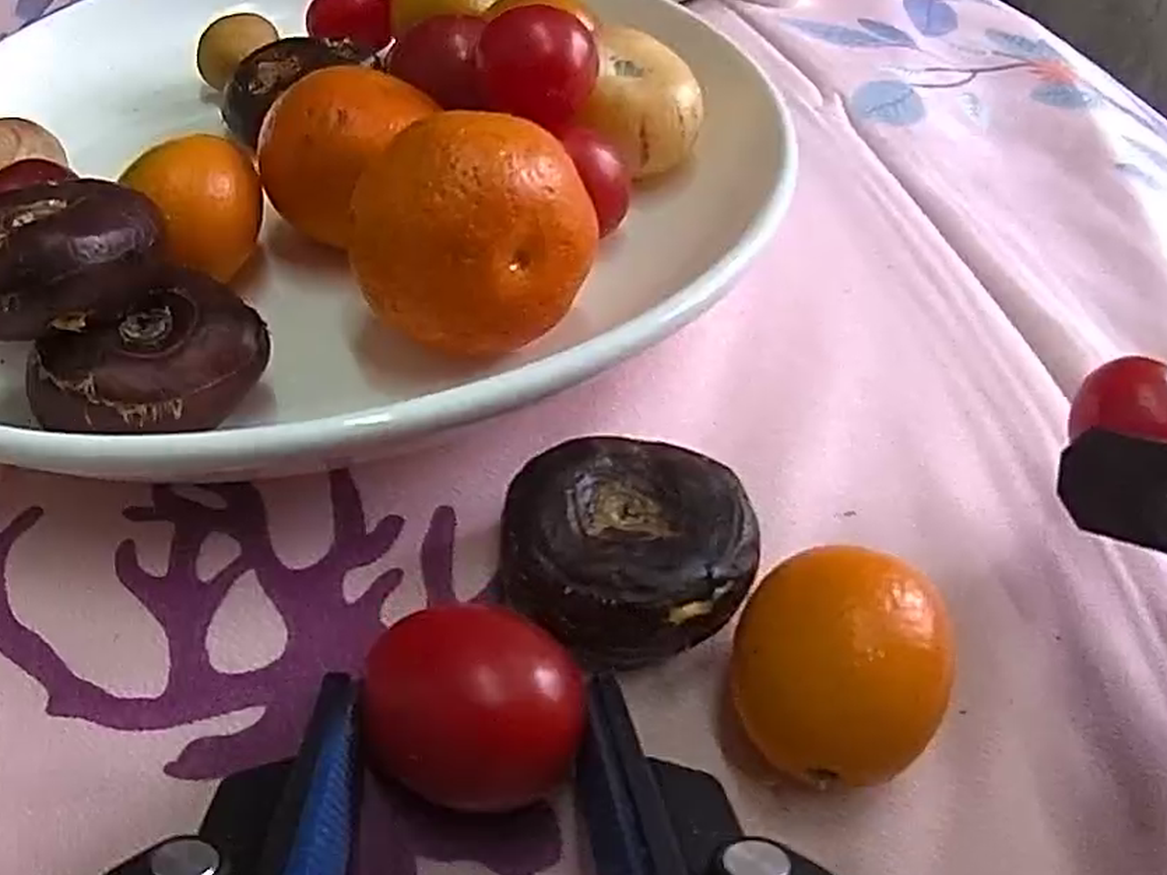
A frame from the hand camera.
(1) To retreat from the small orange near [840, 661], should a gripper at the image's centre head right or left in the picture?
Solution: Left.
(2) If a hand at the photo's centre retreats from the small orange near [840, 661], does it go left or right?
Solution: Left.
